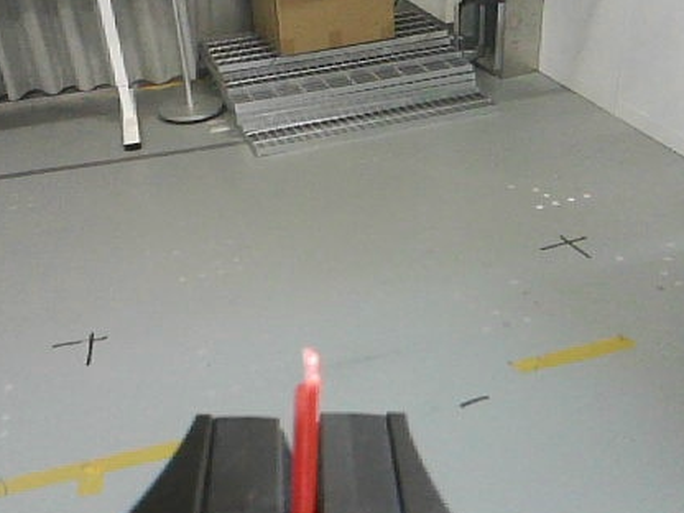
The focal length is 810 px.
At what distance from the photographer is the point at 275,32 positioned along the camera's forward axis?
10.278ft

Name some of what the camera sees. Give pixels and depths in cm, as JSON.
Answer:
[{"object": "red spoon", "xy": [305, 448], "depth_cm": 11.3}]

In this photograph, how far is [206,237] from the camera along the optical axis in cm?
233.0

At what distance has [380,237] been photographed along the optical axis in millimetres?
2274

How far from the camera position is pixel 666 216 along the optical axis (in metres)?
2.293

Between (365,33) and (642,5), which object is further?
(365,33)

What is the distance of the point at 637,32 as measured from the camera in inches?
109.39

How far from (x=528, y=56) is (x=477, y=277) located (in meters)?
1.636

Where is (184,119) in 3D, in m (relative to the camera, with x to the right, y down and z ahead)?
(-0.609, -0.534, 3.123)

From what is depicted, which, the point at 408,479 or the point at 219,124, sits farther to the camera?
the point at 219,124

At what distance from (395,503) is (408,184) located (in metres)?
2.468

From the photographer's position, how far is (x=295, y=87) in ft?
9.933

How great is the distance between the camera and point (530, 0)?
3.268 m

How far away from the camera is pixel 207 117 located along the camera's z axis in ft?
10.323

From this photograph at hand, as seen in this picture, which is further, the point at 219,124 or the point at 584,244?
the point at 219,124

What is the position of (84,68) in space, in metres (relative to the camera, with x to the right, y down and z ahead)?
(-1.092, -0.800, 3.409)

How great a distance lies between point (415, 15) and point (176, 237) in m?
1.723

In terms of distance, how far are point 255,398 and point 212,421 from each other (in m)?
1.606
